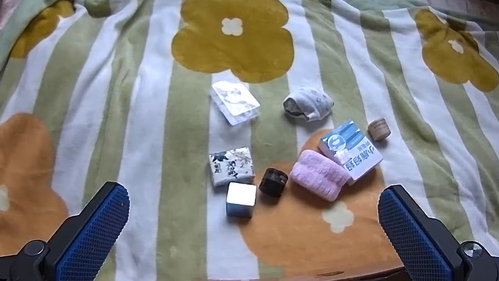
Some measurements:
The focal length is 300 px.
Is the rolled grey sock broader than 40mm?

yes

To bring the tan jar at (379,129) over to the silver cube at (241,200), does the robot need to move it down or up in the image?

down

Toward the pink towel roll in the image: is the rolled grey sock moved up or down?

down

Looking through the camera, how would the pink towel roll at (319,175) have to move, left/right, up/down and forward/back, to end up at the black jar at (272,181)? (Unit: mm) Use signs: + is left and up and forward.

70, -10, 8

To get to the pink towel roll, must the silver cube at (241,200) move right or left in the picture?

right

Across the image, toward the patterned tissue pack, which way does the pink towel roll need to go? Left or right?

left

